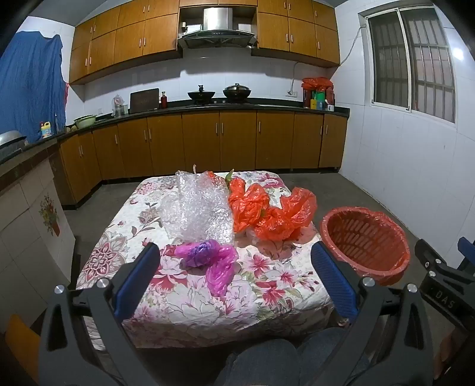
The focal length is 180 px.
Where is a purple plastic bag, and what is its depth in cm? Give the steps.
Position in the image: (195, 254)
Opposite edges: (196, 242), (201, 266)
Size in pixels = √((201 - 196)² + (266 - 242)²) = 25 px
Physical size ≈ 4.3 cm
Distance from the camera = focal length · physical size / size in pixels = 180 · 4.3 / 25 = 31.0 cm
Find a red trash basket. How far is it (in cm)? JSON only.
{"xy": [363, 237], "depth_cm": 48.3}
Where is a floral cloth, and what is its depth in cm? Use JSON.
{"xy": [276, 294], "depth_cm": 26.6}
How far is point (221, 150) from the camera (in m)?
1.85
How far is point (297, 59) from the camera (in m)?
1.81
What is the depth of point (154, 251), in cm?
10.1
